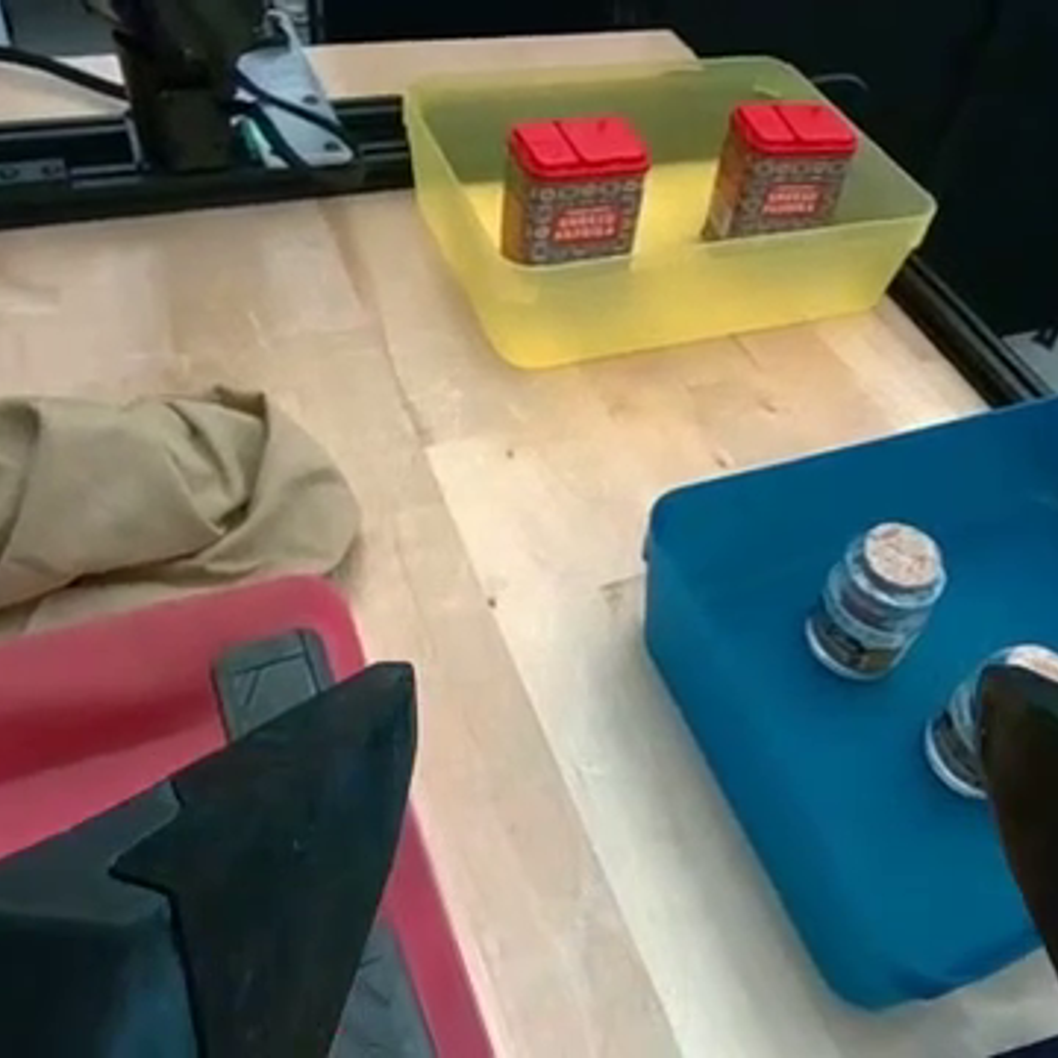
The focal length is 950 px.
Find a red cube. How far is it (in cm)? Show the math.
Position in the image: (577, 157)
Edge pixels: (506, 191), (642, 191)
Size in pixels = 642 - 506 = 136 px
True size ≈ 6.8 cm
Distance = focal length × true size / size in pixels = 950 × 6.8 / 136 = 47.5 cm
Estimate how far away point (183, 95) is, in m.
0.486
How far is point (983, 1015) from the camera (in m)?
0.311
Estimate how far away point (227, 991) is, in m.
0.064
